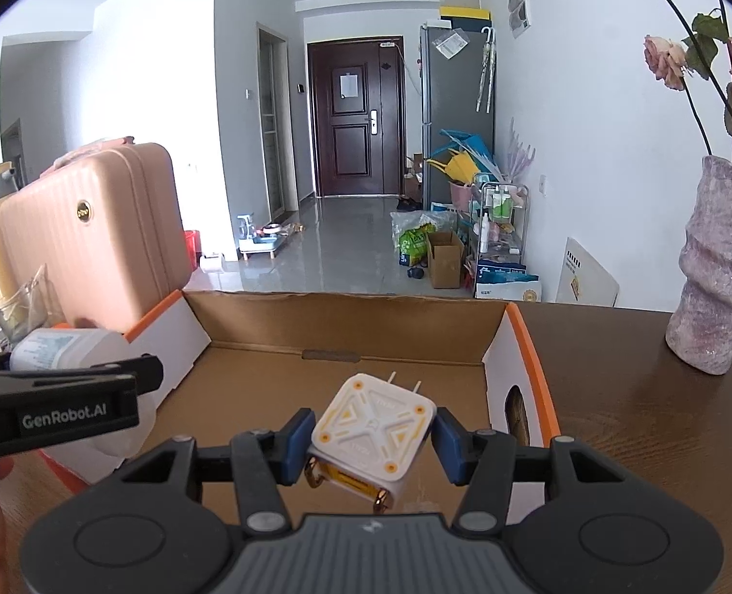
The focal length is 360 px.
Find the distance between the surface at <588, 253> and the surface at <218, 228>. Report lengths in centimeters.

About 250.4cm

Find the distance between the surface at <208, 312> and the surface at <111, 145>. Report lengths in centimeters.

About 27.7cm

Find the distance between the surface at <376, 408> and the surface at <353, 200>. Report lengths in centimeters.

About 443.5cm

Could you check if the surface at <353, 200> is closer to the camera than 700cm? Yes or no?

Yes

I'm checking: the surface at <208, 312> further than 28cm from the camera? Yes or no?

Yes

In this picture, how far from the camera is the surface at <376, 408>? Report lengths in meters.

About 0.126m

